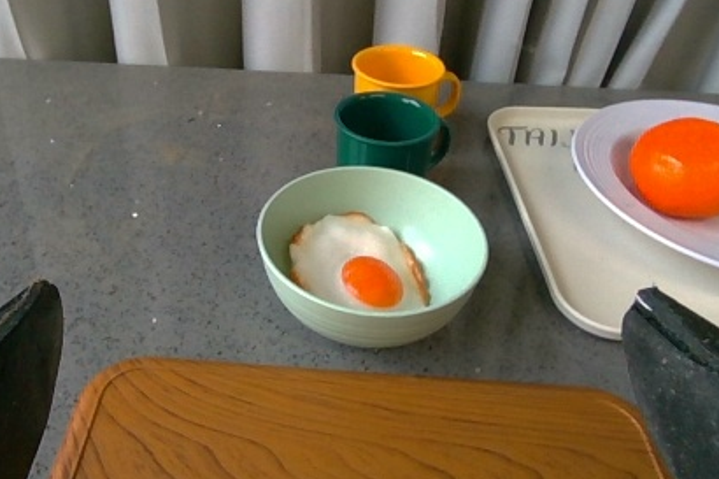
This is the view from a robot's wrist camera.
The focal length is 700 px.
* **end effector tip to the wooden cutting board at <362, 472> distance (centimeters):** 25.0
